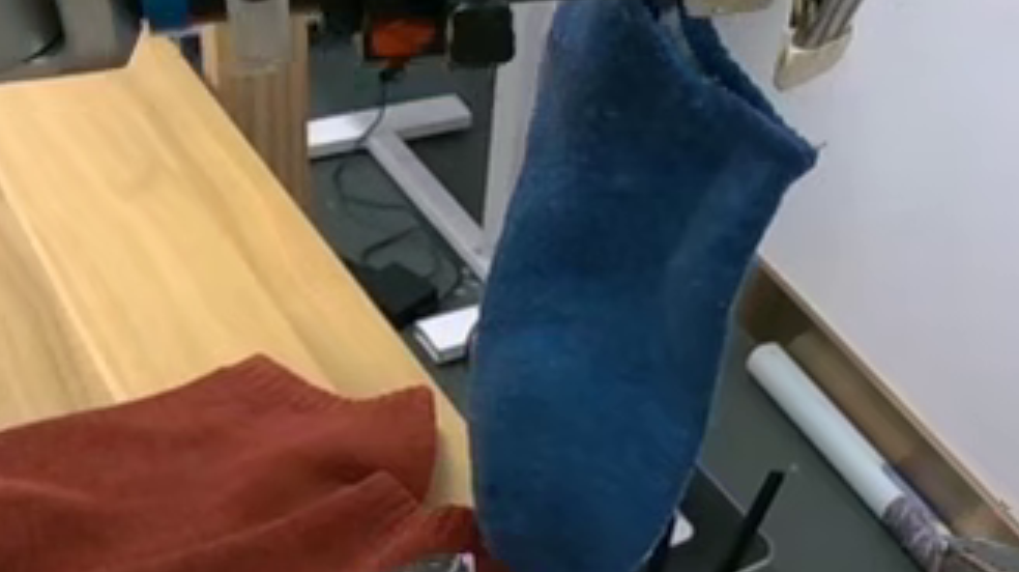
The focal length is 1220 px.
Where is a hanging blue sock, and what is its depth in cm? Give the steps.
Location: (622, 306)
Endpoints: (491, 271), (728, 332)
Span in pixels = √((728 - 491)² + (332 - 271)²) = 245 px
Actual span ≈ 6.8 cm
Depth = focal length × actual span / span in pixels = 1220 × 6.8 / 245 = 33.9 cm
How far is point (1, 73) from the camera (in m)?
0.204
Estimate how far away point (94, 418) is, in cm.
40.0
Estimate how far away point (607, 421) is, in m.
0.337
